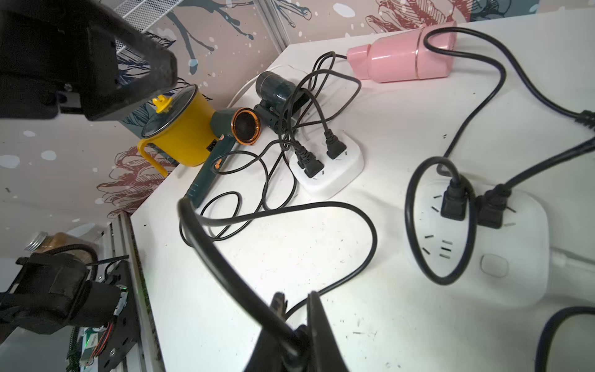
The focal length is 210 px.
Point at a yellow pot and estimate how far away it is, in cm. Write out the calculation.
Location: (176, 129)
Edge pixels: (138, 145), (211, 118)
Size in the image = sqrt((211 - 138)**2 + (145 - 118)**2) = 78 px
True size ~ 17.3 cm
Depth = focal length * true size / size in the image = 210 * 17.3 / 78 = 46.6 cm
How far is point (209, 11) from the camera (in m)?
0.598
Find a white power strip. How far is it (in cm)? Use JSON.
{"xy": [341, 169], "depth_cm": 28.6}
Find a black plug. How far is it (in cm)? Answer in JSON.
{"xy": [490, 203], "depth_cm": 16.8}
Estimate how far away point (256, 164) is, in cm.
43.2
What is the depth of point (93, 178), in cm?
55.0
